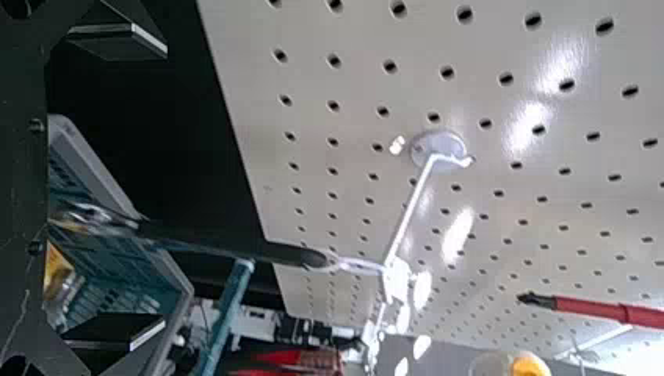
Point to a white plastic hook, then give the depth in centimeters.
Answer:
(439, 148), 20.6 centimeters

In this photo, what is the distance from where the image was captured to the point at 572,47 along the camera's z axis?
152 millimetres

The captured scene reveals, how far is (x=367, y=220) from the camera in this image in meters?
0.29

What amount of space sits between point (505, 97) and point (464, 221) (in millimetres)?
116

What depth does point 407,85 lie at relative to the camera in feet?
0.59

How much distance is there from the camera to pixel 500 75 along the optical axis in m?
0.17

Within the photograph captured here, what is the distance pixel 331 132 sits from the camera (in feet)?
0.71

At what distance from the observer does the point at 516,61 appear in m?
0.16

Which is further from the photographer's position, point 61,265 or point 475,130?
point 61,265

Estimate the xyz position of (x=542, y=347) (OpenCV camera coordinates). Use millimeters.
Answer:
(289, 221, 462)

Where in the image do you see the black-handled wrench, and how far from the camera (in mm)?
[235, 243], 164 mm

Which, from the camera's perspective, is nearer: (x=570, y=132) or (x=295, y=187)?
(x=570, y=132)

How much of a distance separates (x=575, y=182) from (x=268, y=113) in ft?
0.65

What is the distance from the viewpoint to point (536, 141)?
0.19 metres

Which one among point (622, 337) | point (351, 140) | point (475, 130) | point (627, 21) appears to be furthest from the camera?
point (622, 337)

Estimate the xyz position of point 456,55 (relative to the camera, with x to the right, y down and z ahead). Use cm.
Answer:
(6.0, -6.4, 16.4)

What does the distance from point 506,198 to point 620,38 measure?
0.12m

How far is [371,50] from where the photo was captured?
6.67 inches

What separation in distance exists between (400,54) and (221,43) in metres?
0.09
